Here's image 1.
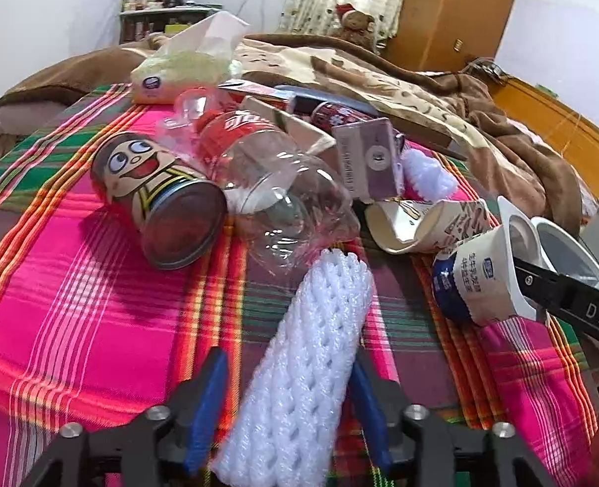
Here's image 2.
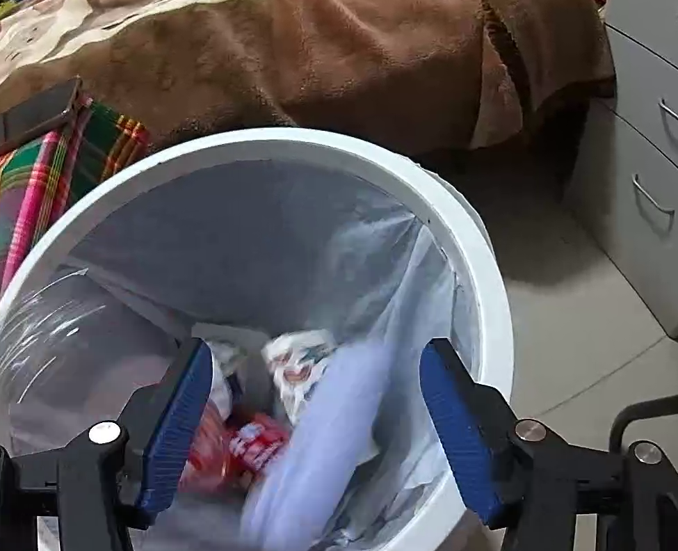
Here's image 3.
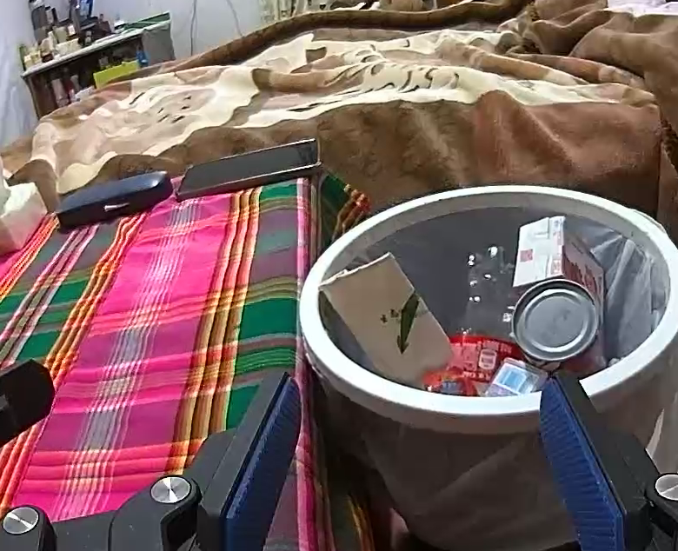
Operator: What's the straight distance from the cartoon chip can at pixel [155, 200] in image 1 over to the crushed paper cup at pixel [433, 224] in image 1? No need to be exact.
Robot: Roughly 6 in
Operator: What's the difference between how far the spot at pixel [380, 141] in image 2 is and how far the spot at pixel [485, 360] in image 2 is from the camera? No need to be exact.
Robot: Roughly 17 in
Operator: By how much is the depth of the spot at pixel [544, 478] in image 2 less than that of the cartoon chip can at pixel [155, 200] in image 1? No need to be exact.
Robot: 2 in
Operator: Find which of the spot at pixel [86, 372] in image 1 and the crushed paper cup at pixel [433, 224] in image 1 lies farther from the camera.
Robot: The crushed paper cup at pixel [433, 224] in image 1
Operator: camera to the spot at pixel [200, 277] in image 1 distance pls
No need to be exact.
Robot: Roughly 6 in
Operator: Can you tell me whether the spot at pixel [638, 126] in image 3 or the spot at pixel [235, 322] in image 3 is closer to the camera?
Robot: The spot at pixel [235, 322] in image 3
